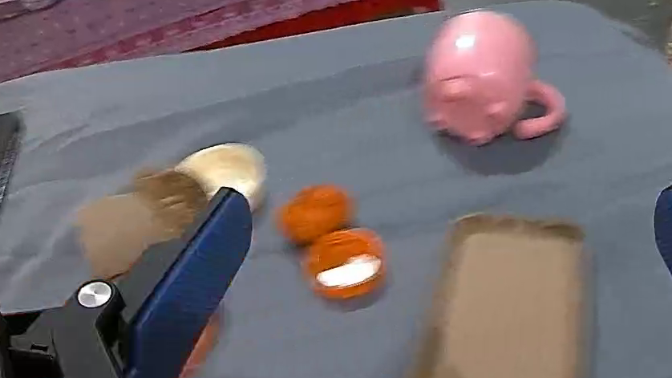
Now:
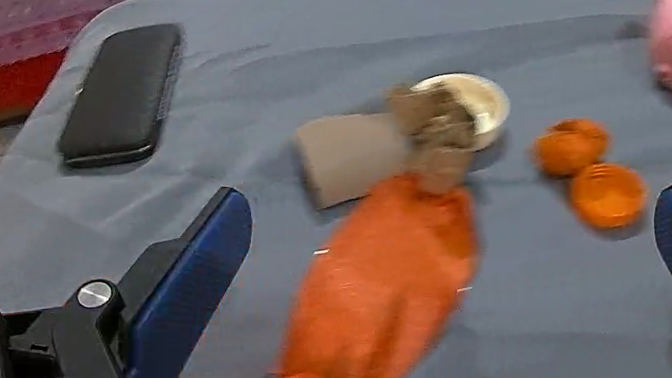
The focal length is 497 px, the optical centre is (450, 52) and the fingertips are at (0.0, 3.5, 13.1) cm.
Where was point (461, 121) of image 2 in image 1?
[187, 200]
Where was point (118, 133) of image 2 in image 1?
out of view
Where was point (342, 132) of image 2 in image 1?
[112, 211]
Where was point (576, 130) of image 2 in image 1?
[310, 199]
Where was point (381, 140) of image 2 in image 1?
[141, 218]
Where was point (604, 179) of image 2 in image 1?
[342, 247]
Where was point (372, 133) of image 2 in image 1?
[135, 211]
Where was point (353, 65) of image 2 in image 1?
[150, 140]
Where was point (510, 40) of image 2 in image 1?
[295, 99]
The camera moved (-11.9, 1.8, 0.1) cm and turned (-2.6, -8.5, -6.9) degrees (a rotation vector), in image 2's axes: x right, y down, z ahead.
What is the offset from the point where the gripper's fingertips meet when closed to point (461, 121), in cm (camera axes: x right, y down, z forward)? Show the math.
Match in image 1: (187, 200)
Lens distortion: too large to triangulate
Depth ≈ 25.9 cm
Right of the camera = (x - centre x) * depth / focal length = (461 - 450) * 25.9 / 497 = 0.6 cm
Down from the camera = (y - centre y) * depth / focal length = (121 - 52) * 25.9 / 497 = 3.6 cm
Offset = (right, down, depth) - fingertips = (0.6, 3.6, 25.9) - (0.0, 3.5, 13.1) = (0.6, 0.1, 12.8) cm
Between the fingers? no
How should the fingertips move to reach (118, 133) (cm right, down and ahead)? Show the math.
Match in image 1: out of view, so can't triangulate
Depth ≈ 27.1 cm
Right of the camera ≈ -21.9 cm
Down from the camera ≈ 5.3 cm
Offset = (right, down, depth) - fingertips = (-21.9, 5.3, 27.1) - (0.0, 3.5, 13.1) = (-21.9, 1.8, 14.0) cm
Between the fingers? no
